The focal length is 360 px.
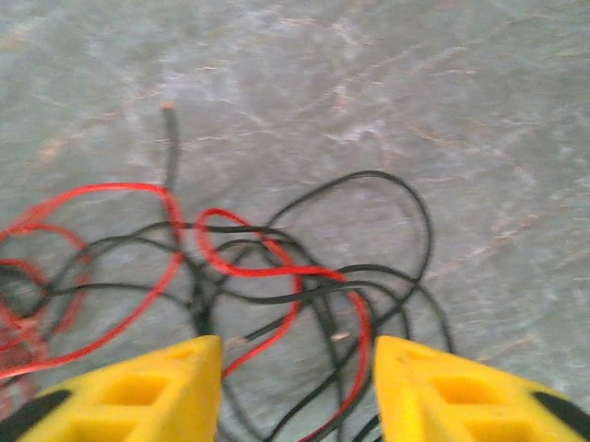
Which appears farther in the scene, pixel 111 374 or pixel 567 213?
pixel 567 213

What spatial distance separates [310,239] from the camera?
0.666 ft

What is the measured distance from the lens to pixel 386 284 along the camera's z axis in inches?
7.57

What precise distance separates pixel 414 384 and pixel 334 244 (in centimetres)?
13.5

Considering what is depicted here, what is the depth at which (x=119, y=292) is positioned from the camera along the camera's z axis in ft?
0.698

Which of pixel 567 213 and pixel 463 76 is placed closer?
pixel 567 213

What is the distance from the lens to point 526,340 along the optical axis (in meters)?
0.178

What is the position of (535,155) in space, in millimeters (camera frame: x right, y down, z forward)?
(129, -34, 195)

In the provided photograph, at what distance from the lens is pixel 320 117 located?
0.217m

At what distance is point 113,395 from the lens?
68mm

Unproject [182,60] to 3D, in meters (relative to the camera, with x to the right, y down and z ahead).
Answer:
(-0.078, -0.105, 0.239)

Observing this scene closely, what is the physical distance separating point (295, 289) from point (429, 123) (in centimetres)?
12.1

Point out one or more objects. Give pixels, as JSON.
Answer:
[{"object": "cables", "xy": [268, 269]}]

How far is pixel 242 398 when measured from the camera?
0.627 ft

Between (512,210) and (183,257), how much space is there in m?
0.184

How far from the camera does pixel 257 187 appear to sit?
0.700 feet

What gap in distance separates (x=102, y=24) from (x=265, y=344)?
0.247m
